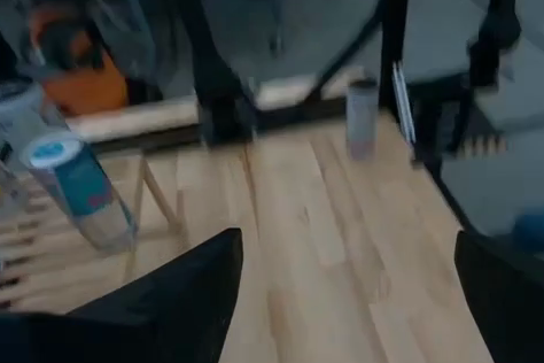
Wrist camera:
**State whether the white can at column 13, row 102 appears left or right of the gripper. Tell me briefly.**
Confirmed: left.

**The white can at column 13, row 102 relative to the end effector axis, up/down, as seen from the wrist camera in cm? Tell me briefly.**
Approximately 0.9 cm up.

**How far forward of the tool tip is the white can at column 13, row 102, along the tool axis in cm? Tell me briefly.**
27.2 cm or so.

